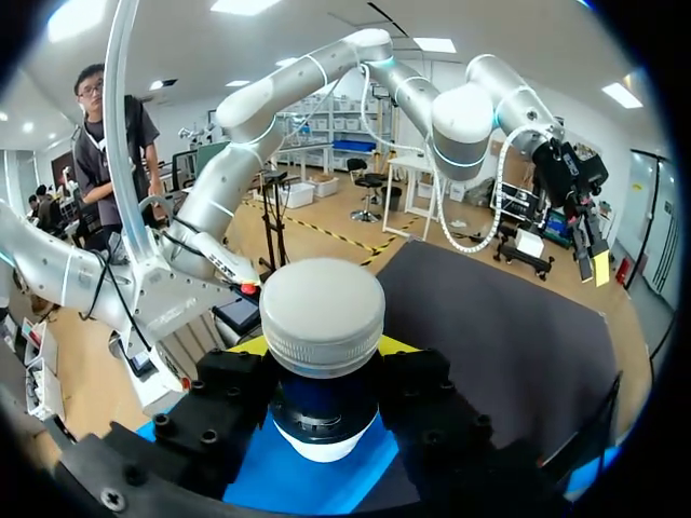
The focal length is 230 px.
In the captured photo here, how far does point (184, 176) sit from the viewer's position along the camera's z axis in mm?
1505

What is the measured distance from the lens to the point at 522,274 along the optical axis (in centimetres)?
164.6

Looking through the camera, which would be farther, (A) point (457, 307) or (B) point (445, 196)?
(B) point (445, 196)

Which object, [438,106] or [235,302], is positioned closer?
[438,106]

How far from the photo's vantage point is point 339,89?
365.5 centimetres

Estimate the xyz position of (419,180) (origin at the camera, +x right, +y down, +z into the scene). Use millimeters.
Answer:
(1197, -993, 2894)

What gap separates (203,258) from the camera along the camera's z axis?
410mm

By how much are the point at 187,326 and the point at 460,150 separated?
0.613 meters

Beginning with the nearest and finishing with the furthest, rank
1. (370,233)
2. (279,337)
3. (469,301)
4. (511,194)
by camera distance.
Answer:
(279,337) → (469,301) → (370,233) → (511,194)

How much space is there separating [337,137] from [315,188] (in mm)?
1936

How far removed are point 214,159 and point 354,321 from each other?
50.1cm

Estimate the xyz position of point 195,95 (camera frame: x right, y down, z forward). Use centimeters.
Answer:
(-321.2, -369.4, 368.2)

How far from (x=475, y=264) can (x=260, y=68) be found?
515.7cm

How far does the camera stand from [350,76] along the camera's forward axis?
3417mm

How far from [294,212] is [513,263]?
8.272 ft

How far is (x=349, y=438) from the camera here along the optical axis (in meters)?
0.086

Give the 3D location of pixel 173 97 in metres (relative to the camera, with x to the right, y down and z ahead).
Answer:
(-3.620, -3.522, 3.305)

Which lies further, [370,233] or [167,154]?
[167,154]

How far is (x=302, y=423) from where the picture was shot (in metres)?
0.083

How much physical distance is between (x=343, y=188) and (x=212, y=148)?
276.6 centimetres

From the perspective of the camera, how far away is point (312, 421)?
82 mm

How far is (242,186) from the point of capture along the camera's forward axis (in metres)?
0.455

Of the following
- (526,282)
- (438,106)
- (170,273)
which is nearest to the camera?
(438,106)
